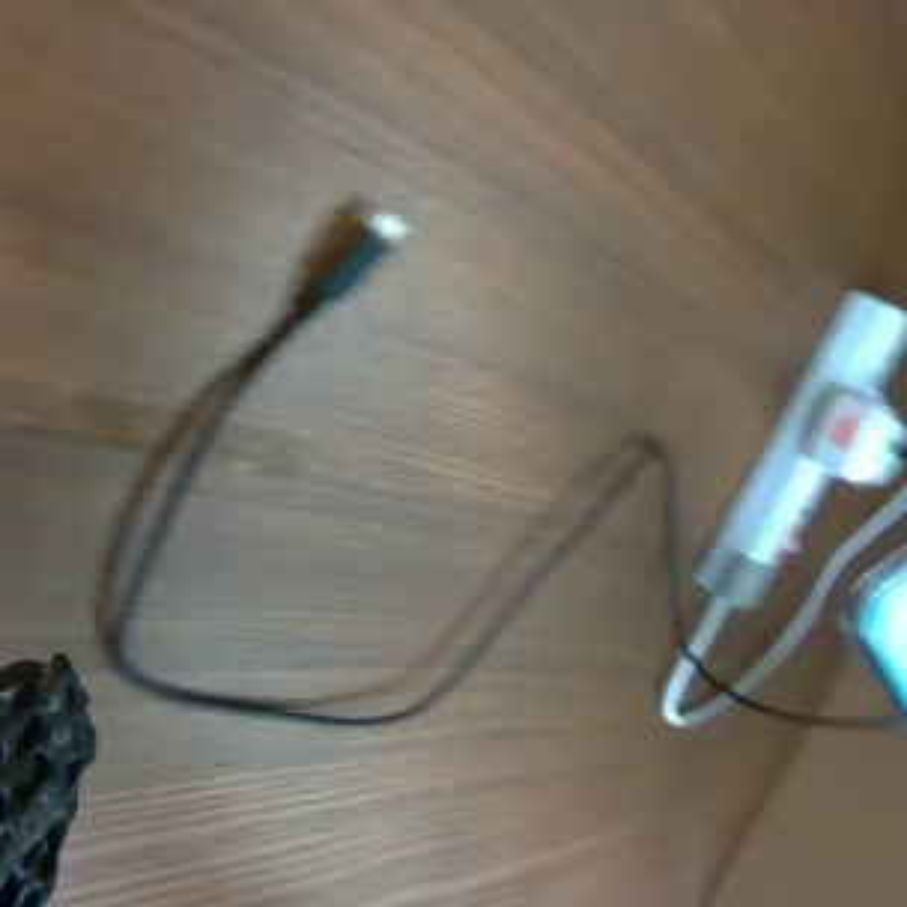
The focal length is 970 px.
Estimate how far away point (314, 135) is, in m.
0.273
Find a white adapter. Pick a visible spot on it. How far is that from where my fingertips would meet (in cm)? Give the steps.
Where the fingertips would meet: at (517, 714), depth ≈ 9.5 cm
White adapter: at (839, 431), depth ≈ 55.0 cm
Ahead = object depth - fingertip depth = 55.0 - 9.5 = 45.5 cm
Right of the fingertips ≈ 17.9 cm
Down from the fingertips ≈ 0.0 cm
Distance = √(ahead² + right² + down²) = √(45.5² + 17.9² + 0.0²) = 48.9 cm
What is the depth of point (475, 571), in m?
0.421
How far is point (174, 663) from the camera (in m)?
0.319
